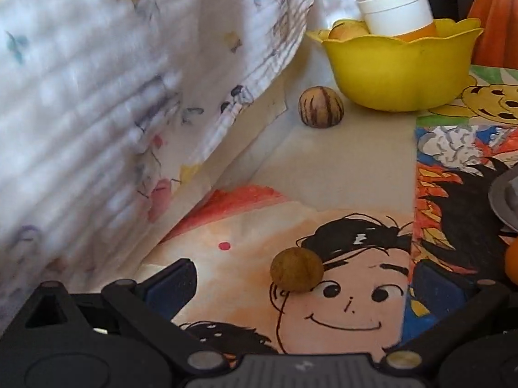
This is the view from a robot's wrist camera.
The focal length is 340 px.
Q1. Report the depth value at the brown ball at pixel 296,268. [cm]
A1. 18.0 cm

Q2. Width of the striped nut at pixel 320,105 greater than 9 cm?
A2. No

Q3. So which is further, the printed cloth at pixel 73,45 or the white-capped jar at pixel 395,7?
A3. The white-capped jar

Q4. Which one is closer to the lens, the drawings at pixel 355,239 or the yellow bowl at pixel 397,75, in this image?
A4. The drawings

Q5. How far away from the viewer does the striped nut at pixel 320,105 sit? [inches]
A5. 14.5 in

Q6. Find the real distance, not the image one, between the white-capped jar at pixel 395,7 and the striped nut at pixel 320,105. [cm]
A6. 13.8 cm

